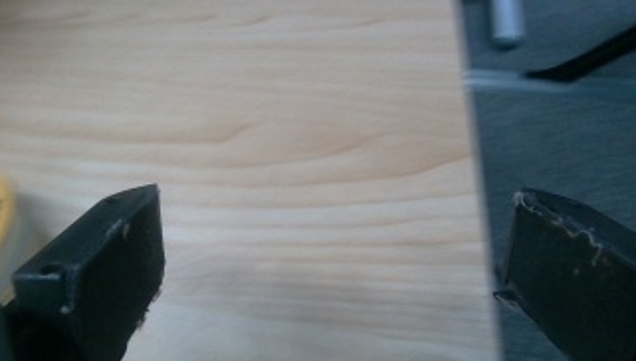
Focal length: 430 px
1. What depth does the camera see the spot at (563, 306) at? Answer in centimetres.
~7.9 cm
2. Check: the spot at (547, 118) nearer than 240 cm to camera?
yes
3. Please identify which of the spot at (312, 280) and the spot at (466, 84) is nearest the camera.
the spot at (312, 280)
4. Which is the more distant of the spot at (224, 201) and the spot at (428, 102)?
the spot at (428, 102)
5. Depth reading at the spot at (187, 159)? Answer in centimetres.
~17.4 cm
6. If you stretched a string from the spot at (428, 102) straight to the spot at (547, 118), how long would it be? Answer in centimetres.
~103.2 cm
